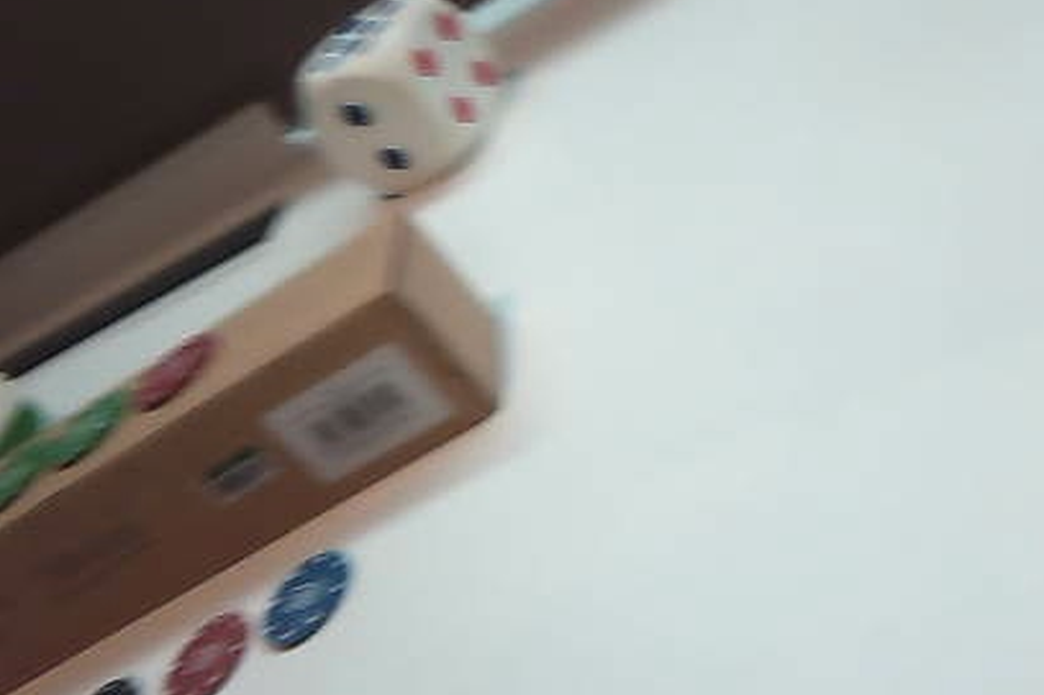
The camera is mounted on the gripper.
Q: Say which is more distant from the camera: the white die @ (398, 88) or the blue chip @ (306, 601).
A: The white die.
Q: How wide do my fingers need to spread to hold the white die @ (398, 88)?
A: Approximately 11.0 centimetres.
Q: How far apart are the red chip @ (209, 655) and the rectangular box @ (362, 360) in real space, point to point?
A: Approximately 12.3 centimetres.
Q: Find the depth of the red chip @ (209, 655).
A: Approximately 42.8 centimetres.
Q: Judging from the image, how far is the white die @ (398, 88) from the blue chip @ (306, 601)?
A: Approximately 28.9 centimetres.
